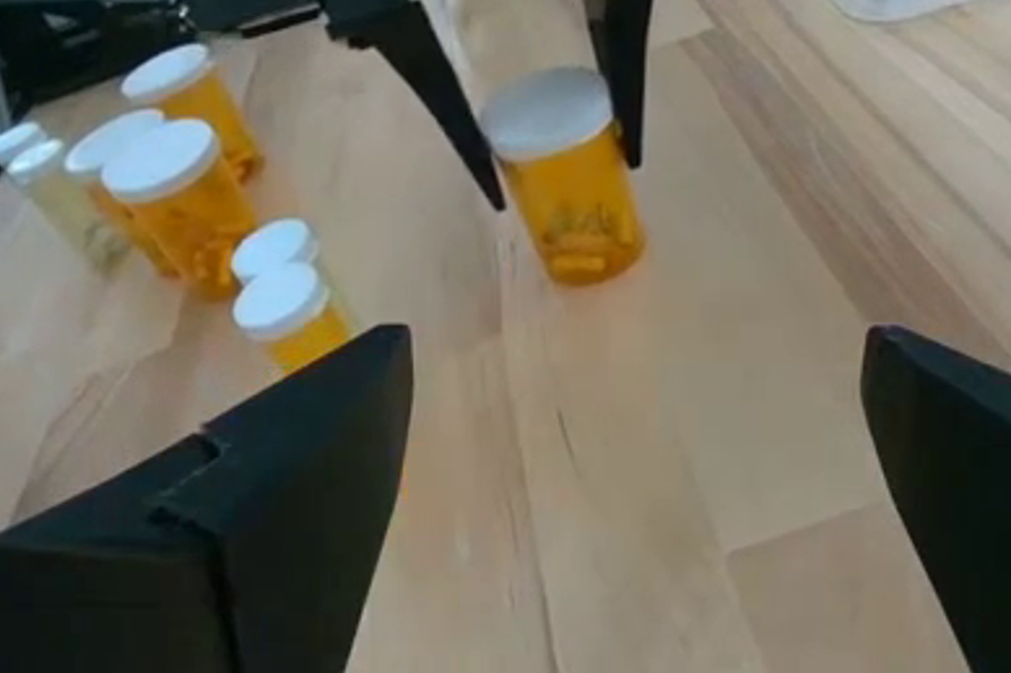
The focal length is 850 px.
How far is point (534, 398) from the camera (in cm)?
26.7
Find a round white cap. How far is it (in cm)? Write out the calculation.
Location: (281, 300)
Edge pixels: (242, 326), (317, 276)
Size in pixels = √((317 − 242)² + (326 − 276)²) = 90 px
Actual size ≈ 2.5 cm
Distance from the camera = focal length × actual size / size in pixels = 850 × 2.5 / 90 = 23.6 cm
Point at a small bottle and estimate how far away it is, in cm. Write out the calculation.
Location: (40, 177)
Edge pixels: (26, 151), (120, 255)
Size in pixels = √((120 − 26)² + (255 − 151)²) = 140 px
Actual size ≈ 6.5 cm
Distance from the camera = focal length × actual size / size in pixels = 850 × 6.5 / 140 = 39.5 cm
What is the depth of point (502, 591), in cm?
21.8
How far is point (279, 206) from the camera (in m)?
0.411
